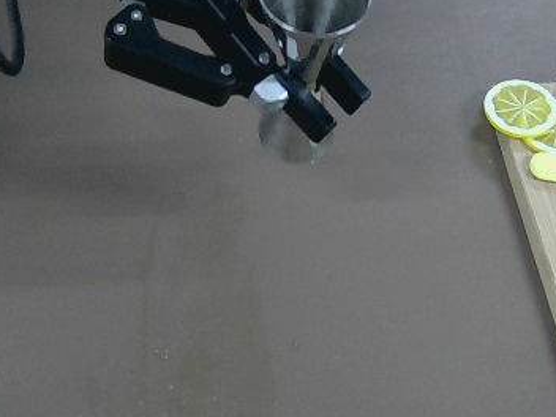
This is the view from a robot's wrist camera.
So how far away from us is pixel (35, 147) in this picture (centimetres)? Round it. Around 54 centimetres
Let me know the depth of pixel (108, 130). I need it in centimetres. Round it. Around 55 centimetres
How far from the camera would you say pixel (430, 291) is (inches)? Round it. Around 19 inches
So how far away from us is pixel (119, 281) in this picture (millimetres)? Around 487 millimetres
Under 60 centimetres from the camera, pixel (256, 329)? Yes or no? Yes
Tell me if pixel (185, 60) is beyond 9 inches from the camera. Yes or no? Yes
